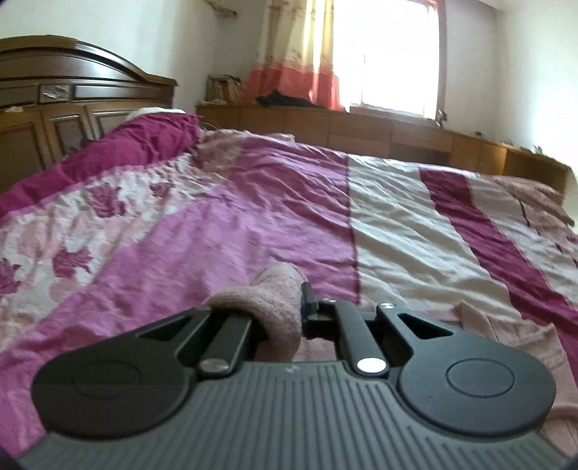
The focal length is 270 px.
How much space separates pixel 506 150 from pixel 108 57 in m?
2.896

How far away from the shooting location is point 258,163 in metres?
0.940

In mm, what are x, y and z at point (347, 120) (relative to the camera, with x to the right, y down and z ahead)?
(464, -861, 2154)

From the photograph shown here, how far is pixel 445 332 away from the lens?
6.9 cm

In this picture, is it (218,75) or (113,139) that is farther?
(218,75)

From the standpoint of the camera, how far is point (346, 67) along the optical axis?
90.88 inches

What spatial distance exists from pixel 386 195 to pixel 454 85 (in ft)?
8.203

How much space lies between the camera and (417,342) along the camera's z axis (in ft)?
0.210

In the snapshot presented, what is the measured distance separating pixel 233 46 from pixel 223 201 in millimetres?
2387

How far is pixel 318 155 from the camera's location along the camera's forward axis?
104.8 cm

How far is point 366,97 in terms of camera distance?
2.522 meters

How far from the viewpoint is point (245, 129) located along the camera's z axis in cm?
220.9

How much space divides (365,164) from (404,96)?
6.785 feet

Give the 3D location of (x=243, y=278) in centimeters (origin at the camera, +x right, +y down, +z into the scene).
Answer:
(-7.7, 8.9, 40.7)

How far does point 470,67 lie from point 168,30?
2.988 meters

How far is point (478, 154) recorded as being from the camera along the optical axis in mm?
2007

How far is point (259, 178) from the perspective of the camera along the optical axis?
838 millimetres

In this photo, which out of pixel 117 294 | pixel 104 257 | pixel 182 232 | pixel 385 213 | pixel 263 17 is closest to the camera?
pixel 117 294

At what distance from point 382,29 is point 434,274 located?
284.6cm

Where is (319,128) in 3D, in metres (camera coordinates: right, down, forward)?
(0.225, -0.787, 2.180)

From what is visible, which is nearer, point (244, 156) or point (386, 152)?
point (244, 156)

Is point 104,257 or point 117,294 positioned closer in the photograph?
point 117,294

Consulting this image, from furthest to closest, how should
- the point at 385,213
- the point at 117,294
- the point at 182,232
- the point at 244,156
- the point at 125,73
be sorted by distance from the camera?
the point at 125,73 → the point at 244,156 → the point at 385,213 → the point at 182,232 → the point at 117,294
